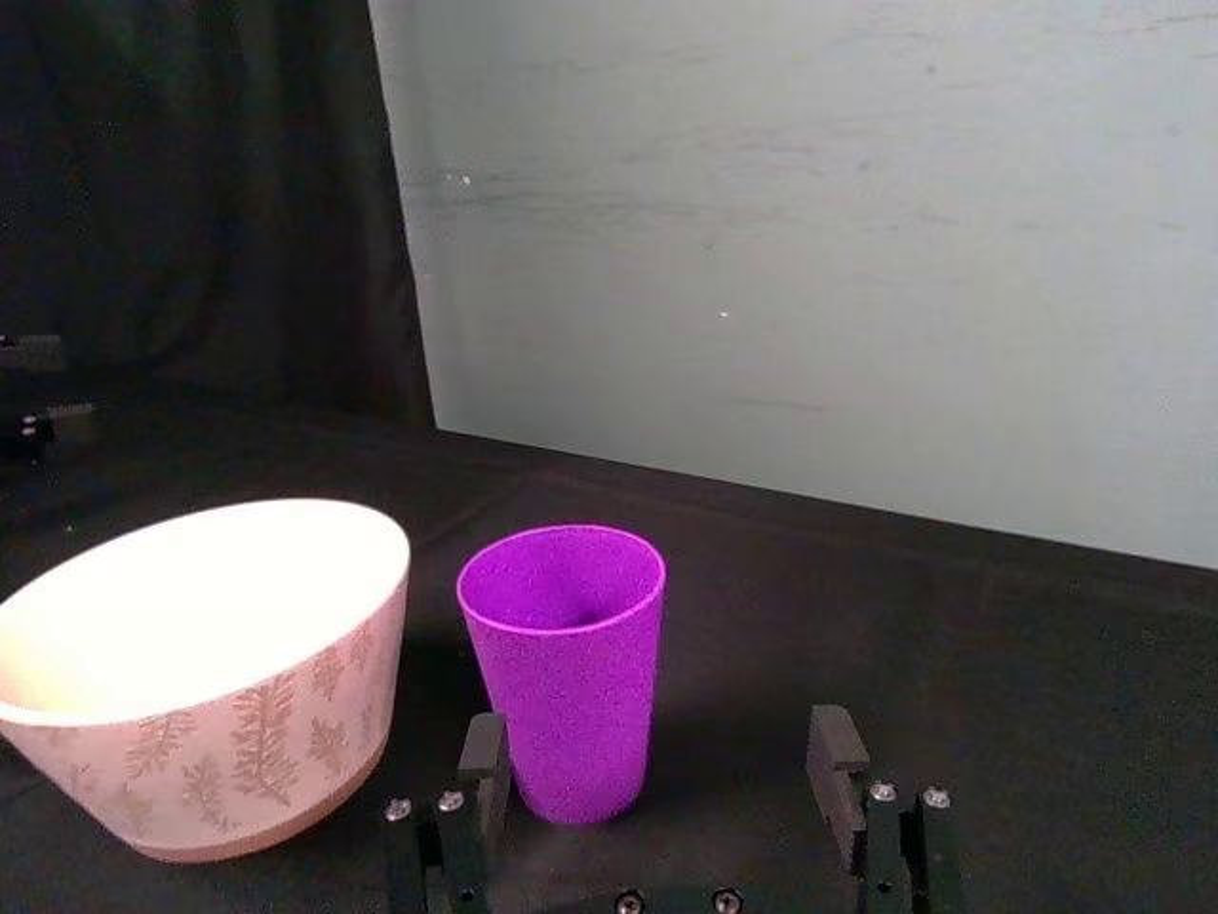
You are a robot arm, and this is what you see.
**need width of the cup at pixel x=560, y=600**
Edge to edge, the cup at pixel x=560, y=600 spans 51mm.

